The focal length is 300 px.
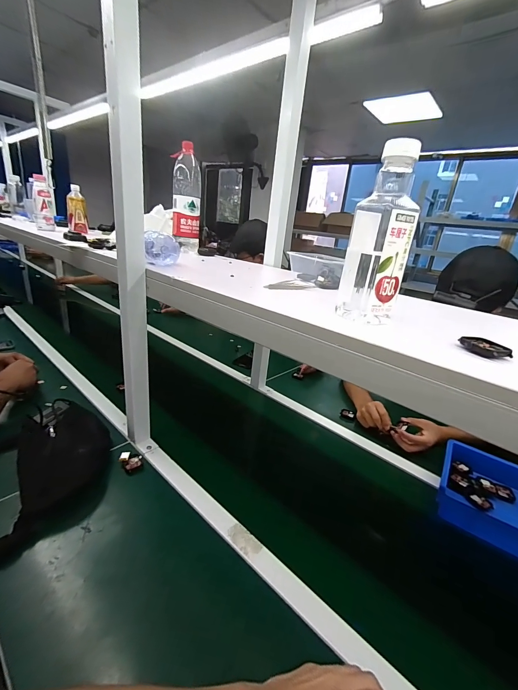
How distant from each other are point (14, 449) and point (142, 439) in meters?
0.260

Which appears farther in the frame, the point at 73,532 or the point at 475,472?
the point at 475,472

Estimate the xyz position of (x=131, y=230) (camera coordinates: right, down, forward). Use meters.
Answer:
(-0.240, -0.216, 0.571)

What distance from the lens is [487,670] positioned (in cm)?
42.6

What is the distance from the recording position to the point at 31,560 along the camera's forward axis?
0.484 meters

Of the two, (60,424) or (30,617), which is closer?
(30,617)

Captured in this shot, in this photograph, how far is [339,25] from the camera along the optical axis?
74.7cm

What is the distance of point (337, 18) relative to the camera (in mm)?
743

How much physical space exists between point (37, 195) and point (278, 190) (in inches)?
36.57

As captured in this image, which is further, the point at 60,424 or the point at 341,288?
the point at 60,424

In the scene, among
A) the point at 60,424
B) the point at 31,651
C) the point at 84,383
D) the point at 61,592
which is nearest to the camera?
the point at 31,651

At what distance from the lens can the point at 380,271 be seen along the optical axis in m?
0.375

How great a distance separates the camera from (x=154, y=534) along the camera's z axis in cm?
54.0

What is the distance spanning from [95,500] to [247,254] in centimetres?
108.6

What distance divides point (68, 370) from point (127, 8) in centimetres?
93.7

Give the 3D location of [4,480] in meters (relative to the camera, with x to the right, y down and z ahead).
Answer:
(-0.510, 0.272, 0.607)

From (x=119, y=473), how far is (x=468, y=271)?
101.0 cm

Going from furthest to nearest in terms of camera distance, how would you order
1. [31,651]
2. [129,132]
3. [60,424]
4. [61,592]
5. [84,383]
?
1. [84,383]
2. [60,424]
3. [129,132]
4. [61,592]
5. [31,651]

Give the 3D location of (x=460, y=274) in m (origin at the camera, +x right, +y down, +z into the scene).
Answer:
(0.557, -0.195, 0.834)

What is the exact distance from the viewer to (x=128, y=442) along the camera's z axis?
2.485ft

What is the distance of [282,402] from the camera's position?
1002 millimetres

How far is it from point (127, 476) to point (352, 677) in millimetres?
502

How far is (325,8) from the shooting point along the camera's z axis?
2.689 feet
